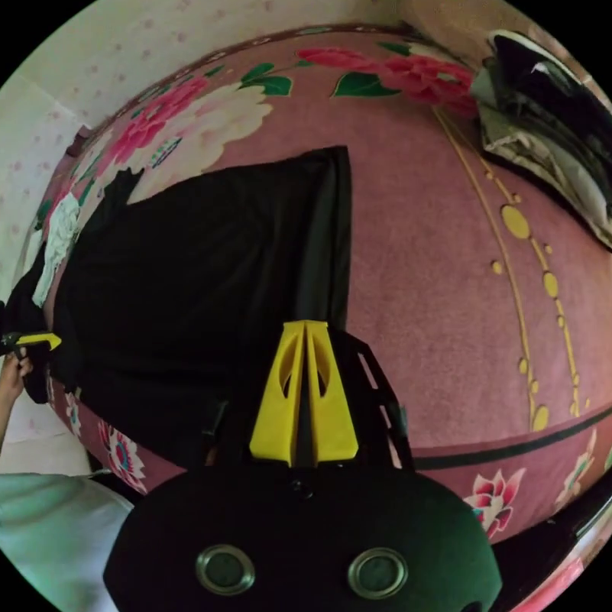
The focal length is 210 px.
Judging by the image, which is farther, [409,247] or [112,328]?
[112,328]

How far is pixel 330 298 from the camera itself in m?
0.216

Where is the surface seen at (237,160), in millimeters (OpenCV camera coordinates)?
(-111, -242, 302)

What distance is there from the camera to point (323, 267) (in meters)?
0.223

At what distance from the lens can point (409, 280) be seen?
0.208m

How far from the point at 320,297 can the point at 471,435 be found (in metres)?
0.221

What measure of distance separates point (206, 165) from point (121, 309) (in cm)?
28.8

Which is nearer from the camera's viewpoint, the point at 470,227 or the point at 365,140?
the point at 470,227

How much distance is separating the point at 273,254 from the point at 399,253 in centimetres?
13.8

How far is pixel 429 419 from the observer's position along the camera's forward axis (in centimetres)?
17.4

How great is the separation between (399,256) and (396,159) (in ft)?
0.518

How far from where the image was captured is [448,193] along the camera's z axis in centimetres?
22.3

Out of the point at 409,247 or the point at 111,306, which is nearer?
the point at 409,247

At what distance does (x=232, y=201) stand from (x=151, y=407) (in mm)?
310

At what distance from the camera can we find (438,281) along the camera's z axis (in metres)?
0.202

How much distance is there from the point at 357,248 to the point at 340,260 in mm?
24

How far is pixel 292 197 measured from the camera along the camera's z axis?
25.1 cm

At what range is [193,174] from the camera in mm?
320

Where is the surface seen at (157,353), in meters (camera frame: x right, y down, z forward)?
(-0.202, 0.060, 0.244)

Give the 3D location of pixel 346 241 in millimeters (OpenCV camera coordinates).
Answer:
(44, -70, 228)

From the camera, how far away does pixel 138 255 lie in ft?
0.962
